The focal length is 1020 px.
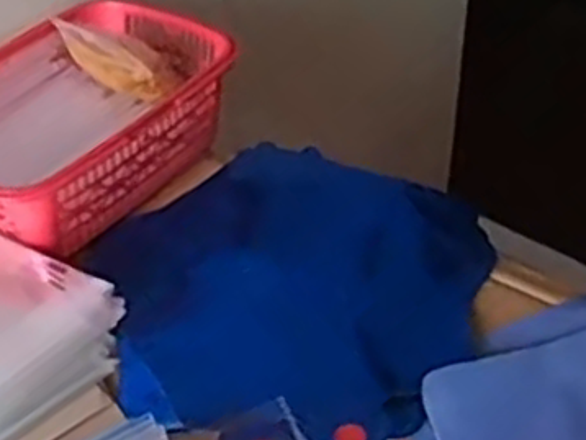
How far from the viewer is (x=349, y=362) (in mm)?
561

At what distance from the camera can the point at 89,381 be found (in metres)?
0.565

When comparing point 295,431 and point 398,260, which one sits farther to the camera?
point 398,260

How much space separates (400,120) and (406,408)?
1.147 metres

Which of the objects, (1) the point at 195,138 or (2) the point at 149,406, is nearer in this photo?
(2) the point at 149,406

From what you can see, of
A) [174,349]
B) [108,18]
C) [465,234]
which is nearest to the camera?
[174,349]

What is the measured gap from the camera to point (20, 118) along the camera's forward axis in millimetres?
701

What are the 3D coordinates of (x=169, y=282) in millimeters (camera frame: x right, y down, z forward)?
(-76, 39, 633)

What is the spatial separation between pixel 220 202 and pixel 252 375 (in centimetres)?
17.5

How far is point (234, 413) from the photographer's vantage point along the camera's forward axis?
0.533 meters

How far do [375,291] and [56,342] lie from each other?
18.7 cm

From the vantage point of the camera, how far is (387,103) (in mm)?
1641

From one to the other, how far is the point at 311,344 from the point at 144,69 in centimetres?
21.5

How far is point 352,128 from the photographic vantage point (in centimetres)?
168.8

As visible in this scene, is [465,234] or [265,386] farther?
[465,234]

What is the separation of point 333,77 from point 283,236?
3.331 feet

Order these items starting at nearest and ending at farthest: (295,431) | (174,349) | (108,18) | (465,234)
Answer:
(295,431) < (174,349) < (465,234) < (108,18)

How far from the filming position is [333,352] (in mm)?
566

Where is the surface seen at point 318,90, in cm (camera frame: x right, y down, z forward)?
(4.2, -21.0, 166.3)

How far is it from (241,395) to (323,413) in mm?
46

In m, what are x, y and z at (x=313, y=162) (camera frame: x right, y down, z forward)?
(0.014, -0.040, 0.717)

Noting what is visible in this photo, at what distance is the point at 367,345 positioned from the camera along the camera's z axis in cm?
57.3

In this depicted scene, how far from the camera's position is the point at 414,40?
60.90 inches
